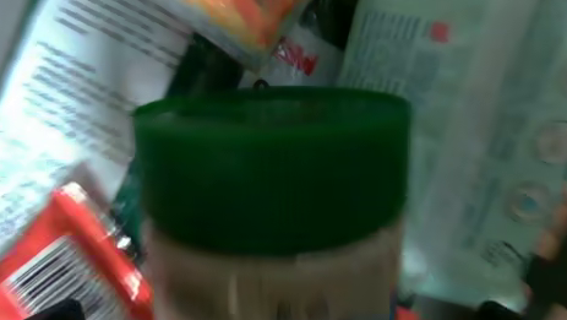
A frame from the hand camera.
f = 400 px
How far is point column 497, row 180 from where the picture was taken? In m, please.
0.123 metres.
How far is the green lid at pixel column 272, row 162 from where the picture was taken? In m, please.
0.068 metres.
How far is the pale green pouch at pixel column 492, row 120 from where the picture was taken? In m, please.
0.121 metres.
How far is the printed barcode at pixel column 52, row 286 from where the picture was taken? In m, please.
0.117 metres.
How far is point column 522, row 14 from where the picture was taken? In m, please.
0.115 metres.
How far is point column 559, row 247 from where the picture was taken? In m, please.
0.124 metres.
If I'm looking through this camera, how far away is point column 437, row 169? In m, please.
0.126 metres.
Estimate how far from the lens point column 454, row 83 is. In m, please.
0.121 metres.
